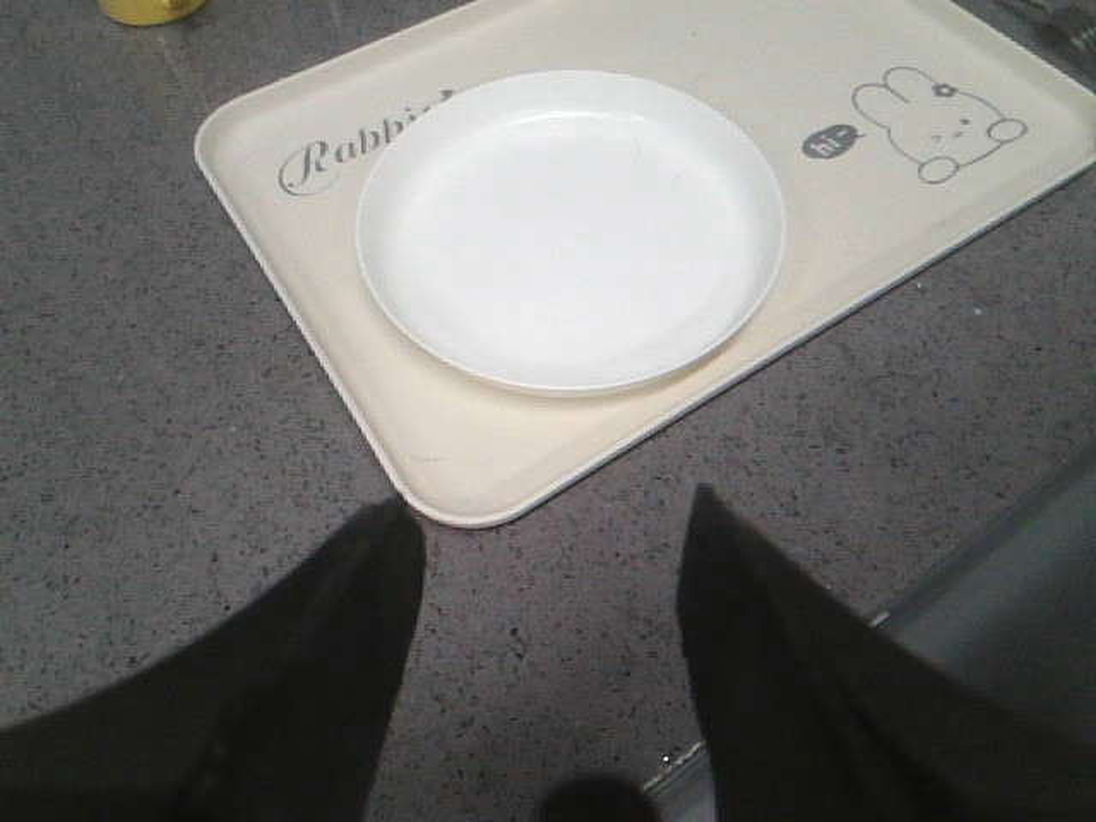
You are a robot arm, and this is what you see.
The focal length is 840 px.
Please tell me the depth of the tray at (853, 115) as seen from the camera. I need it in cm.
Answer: 40.9cm
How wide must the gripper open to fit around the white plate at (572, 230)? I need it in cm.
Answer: 18.1cm
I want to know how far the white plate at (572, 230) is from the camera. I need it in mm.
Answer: 377mm
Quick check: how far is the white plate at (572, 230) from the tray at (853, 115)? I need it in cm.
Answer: 15.3cm
